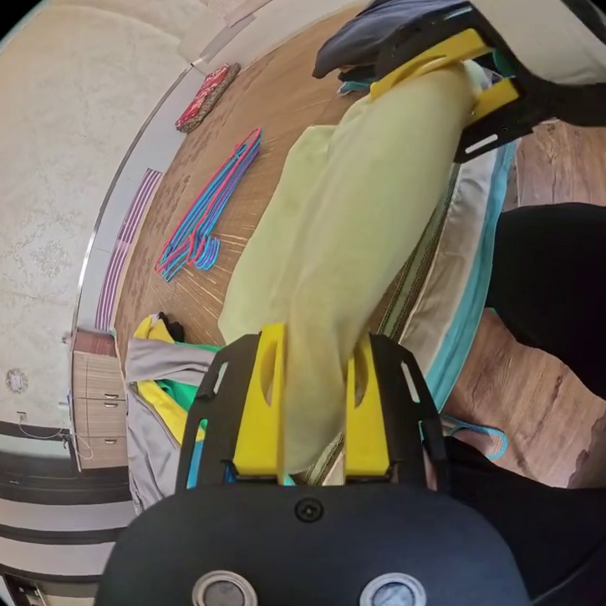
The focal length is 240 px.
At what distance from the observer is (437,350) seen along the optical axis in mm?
169

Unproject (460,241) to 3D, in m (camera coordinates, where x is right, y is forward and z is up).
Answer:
(0.132, 0.170, 0.055)

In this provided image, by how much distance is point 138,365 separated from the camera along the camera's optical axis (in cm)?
38.8

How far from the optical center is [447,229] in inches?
7.08

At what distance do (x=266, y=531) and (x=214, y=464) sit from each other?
0.027 meters

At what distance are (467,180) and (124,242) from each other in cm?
199.4

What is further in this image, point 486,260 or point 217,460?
point 486,260

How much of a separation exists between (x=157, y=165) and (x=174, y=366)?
1.826 metres

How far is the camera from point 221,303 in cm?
40.5

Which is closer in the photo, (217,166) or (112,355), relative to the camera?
(217,166)

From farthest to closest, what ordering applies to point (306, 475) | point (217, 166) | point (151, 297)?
1. point (151, 297)
2. point (217, 166)
3. point (306, 475)

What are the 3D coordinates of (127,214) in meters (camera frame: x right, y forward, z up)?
(-1.305, 1.432, 0.679)

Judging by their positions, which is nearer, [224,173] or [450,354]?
[450,354]

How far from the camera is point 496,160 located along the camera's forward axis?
16.1 cm

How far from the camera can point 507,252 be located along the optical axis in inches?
6.27

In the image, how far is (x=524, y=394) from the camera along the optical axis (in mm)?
430

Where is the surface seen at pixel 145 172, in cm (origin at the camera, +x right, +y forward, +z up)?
(-119.7, 142.7, 100.1)

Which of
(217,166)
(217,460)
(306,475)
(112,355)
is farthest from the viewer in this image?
(112,355)

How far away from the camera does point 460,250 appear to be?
16.9 cm

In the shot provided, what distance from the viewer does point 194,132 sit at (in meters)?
1.315

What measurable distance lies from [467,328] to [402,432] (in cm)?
15.2

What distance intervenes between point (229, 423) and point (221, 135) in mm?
1044

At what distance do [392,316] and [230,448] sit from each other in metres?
0.177
